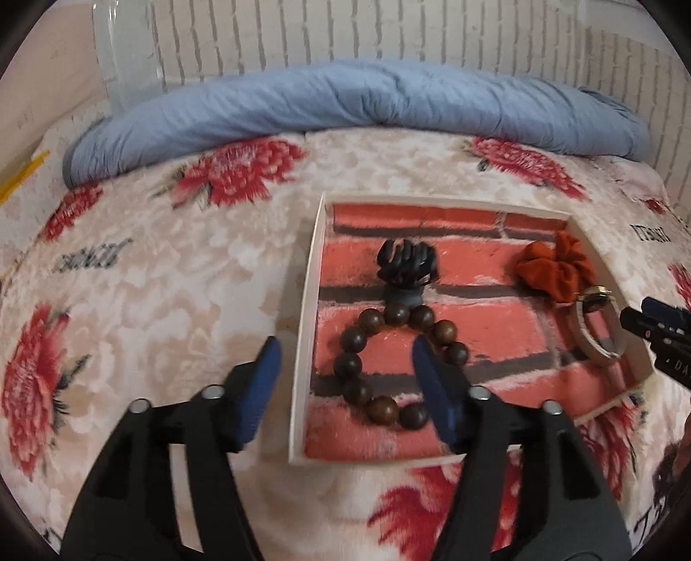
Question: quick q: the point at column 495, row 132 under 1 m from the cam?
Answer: yes

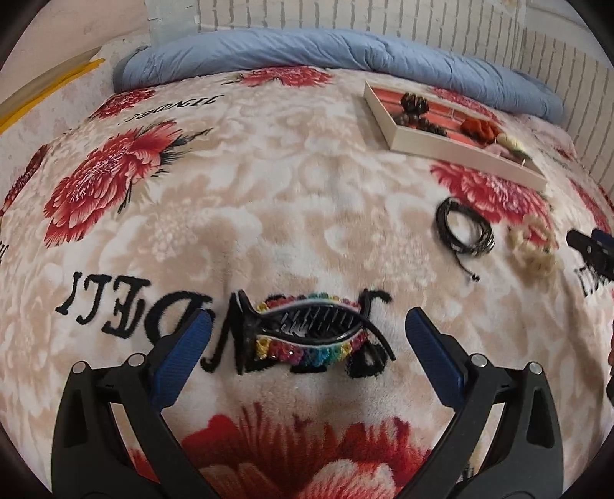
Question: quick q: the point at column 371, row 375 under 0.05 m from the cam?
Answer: no

